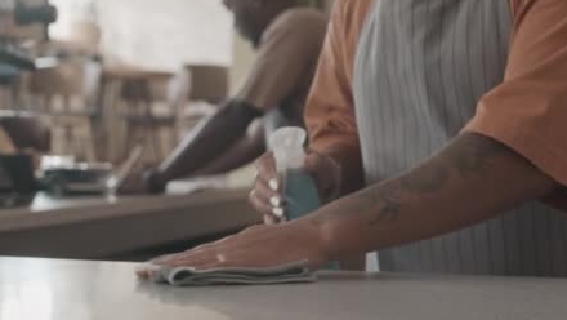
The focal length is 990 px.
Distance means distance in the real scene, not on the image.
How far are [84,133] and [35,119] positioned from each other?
5.48 metres

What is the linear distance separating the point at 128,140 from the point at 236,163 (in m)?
5.33

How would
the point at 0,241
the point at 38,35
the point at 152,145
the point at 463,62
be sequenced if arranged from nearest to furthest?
the point at 463,62 < the point at 0,241 < the point at 38,35 < the point at 152,145

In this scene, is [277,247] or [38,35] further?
[38,35]

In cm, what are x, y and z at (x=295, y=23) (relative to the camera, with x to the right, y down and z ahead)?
(3, -33, 242)

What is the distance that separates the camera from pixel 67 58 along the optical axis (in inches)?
272

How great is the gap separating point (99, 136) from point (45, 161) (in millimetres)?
4912

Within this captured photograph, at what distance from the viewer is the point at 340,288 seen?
32.7 inches

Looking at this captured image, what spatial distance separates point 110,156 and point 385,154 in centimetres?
646

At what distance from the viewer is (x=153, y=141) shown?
797 cm

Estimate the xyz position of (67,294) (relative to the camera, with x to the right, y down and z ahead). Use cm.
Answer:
(-17, 11, 78)

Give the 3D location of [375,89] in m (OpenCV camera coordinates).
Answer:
(0.12, -0.09, 1.30)

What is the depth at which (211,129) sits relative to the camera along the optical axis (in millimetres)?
2427

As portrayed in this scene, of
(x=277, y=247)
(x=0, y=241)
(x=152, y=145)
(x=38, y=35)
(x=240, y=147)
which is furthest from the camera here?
(x=152, y=145)

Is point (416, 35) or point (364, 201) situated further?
point (416, 35)

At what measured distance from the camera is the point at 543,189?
1.01 metres

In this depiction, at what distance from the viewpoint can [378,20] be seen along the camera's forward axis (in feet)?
4.30

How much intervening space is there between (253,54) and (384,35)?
295 cm

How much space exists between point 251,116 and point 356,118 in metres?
1.05

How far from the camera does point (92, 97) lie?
24.4 ft

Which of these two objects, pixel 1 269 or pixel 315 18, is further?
pixel 315 18

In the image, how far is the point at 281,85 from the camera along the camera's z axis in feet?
7.90

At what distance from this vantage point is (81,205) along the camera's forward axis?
1831 mm
